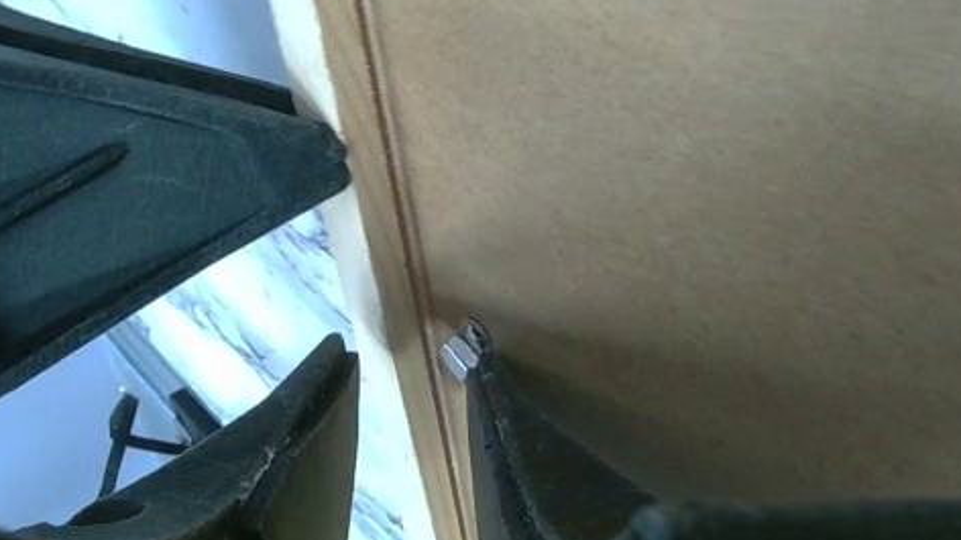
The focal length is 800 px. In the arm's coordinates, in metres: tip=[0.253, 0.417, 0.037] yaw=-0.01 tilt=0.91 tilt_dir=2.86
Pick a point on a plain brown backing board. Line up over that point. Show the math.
Plain brown backing board: at (723, 45)
Going straight down, the gripper lands at: (448, 349)
Error right in the image: about 0.042 m
Error up in the image: about 0.072 m
Image right, in the arm's axes = (cos(yaw), sin(yaw)) = (cos(-0.01), sin(-0.01)) = (1.000, -0.010)
Image up, in the arm's axes = (-sin(yaw), cos(yaw)) = (0.010, 1.000)
Move = error right * image right + error up * image up = 0.042 * (1.000, -0.010) + 0.072 * (0.010, 1.000) = (0.043, 0.072) m
Target = tip + move = (0.253, 0.417) + (0.043, 0.072) = (0.296, 0.489) m
Distance to move = sqrt(0.043^2 + 0.072^2) = 0.084 m
Lined up to begin with (within 0.02 m)? 0.084 >= 0.02, so no
